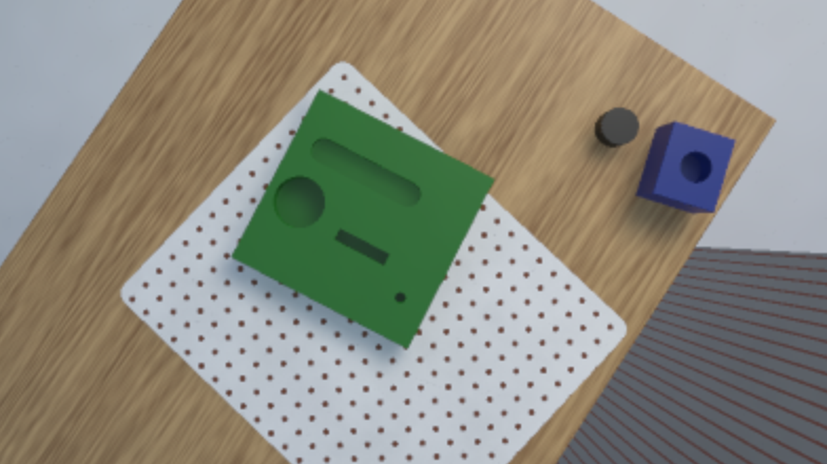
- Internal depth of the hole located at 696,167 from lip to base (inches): 0.8
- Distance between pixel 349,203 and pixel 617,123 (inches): 9.6
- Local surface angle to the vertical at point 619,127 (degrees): 89
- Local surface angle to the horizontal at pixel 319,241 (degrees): 0
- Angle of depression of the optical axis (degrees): 87
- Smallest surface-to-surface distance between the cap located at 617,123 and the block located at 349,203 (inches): 4.0
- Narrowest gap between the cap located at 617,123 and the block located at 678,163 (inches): 0.8
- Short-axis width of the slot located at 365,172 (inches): 0.9
